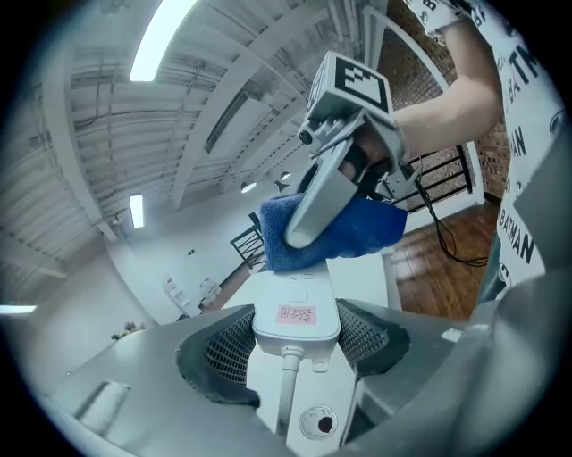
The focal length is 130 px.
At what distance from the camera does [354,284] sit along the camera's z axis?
344 millimetres

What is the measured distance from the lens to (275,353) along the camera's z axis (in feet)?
0.27

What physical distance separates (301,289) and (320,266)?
3.5 centimetres

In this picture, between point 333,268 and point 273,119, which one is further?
point 273,119

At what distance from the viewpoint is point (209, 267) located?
11.077 feet

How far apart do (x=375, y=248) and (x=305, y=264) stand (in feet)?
0.26

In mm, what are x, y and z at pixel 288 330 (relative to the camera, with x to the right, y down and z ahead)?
(0, 67, 77)

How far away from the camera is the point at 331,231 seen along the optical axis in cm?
12.0

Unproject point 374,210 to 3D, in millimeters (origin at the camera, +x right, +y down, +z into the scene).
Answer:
(80, -18, 114)

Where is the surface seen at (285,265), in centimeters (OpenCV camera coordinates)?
(-0.3, 3.4, 12.5)

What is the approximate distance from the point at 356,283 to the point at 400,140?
1.177 feet

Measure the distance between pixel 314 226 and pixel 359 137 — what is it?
0.08 m

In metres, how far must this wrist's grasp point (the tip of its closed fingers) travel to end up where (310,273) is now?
0.02

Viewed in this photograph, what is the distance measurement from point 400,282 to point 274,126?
375.7 centimetres

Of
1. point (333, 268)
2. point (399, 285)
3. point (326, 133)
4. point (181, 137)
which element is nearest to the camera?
point (326, 133)

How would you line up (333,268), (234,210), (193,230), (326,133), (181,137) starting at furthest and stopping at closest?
(234,210) > (193,230) > (181,137) > (333,268) > (326,133)

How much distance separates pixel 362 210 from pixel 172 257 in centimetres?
408.2

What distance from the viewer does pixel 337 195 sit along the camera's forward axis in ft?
0.34

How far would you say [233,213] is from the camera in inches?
172.28

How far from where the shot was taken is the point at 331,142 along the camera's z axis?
10.8cm

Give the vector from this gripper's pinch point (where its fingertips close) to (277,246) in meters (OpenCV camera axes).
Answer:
(-0.018, -0.038, 0.011)

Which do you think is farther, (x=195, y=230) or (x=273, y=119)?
(x=195, y=230)

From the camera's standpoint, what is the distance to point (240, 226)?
172.52 inches

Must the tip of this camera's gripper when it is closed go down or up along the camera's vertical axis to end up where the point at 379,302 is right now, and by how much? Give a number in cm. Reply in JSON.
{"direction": "down", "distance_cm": 10.9}

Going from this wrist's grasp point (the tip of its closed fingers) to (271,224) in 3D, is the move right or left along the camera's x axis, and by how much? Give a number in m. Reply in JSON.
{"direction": "left", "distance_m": 0.024}

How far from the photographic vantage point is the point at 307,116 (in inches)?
4.82

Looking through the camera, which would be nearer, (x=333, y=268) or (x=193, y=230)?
(x=333, y=268)
